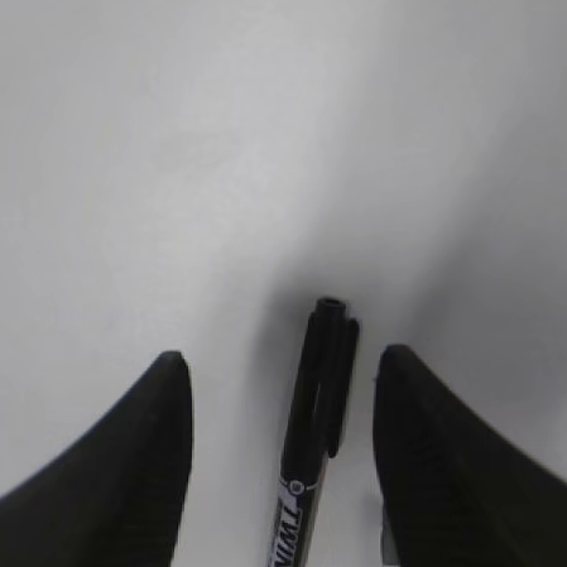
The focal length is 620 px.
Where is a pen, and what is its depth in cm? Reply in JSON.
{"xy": [313, 428], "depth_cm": 15.8}
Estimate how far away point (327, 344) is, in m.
0.15
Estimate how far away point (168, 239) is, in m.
0.16
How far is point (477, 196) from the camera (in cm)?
14.9
